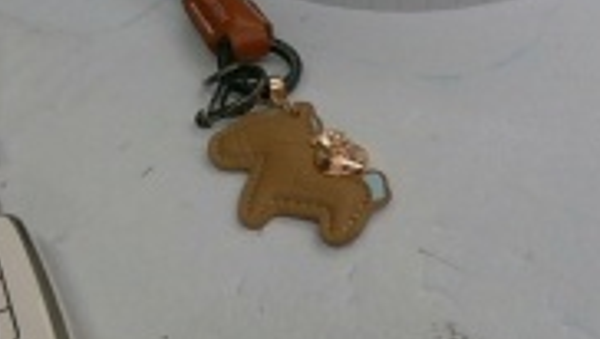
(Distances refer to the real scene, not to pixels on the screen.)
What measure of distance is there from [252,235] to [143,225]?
0.101 ft

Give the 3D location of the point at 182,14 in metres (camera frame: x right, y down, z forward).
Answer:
(-0.044, -0.057, 0.271)

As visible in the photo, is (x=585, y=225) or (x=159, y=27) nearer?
(x=585, y=225)

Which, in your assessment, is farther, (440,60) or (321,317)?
(440,60)

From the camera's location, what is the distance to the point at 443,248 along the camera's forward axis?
186 mm

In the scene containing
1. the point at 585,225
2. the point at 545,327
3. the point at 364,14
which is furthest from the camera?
the point at 364,14

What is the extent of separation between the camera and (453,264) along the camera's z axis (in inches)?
7.19

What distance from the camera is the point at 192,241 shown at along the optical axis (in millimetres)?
192

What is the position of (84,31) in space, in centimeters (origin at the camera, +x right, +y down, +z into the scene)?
(-8.0, -5.1, 26.7)

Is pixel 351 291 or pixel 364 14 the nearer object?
pixel 351 291

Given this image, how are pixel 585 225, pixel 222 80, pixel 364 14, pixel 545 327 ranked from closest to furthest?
pixel 545 327 → pixel 585 225 → pixel 222 80 → pixel 364 14

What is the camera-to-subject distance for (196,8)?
0.25 meters

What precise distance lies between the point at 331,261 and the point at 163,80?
0.10m

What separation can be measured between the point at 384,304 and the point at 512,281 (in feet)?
0.11

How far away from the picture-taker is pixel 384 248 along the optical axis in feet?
0.61

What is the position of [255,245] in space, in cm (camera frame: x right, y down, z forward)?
(-1.2, 2.0, 19.1)

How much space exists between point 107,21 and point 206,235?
11.5 cm

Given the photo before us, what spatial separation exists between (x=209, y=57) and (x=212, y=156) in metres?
0.05

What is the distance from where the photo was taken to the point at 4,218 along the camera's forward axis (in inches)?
7.39

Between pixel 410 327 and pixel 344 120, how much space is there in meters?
0.08

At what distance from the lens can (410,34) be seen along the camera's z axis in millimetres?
253

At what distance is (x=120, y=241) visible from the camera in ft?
0.64

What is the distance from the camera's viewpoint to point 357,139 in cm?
21.8
